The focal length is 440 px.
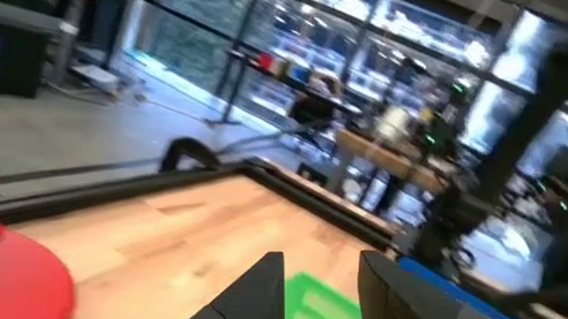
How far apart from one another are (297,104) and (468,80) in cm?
139.6

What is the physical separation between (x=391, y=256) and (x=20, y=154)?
223.7 centimetres

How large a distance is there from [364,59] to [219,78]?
144.8 centimetres

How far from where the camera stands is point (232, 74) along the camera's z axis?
433.0 cm

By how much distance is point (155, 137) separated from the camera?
3452 mm

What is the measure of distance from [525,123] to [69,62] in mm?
3966

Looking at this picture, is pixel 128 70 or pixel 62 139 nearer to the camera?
pixel 62 139

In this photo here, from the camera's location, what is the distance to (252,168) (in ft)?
2.750

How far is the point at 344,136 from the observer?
1963 mm

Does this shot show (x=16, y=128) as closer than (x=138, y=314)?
No

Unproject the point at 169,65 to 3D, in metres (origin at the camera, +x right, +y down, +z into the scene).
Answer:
(-1.186, -0.970, 4.621)

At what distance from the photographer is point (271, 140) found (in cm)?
394.2

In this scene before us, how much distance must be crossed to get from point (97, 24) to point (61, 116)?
1491 mm

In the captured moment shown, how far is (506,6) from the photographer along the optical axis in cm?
353.5

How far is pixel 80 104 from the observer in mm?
3475

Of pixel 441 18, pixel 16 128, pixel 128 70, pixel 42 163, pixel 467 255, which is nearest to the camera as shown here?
pixel 467 255

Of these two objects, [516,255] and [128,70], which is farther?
[128,70]

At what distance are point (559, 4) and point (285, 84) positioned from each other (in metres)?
2.221

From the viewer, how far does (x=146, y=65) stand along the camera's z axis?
470.0 cm

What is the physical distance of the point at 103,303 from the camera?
0.352m

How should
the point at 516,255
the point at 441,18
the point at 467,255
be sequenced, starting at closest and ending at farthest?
the point at 467,255 → the point at 516,255 → the point at 441,18

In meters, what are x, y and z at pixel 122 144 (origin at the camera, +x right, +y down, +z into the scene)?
(-1.116, -0.098, 3.035)

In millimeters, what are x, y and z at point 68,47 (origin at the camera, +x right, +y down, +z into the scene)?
(-1745, -900, 3609)
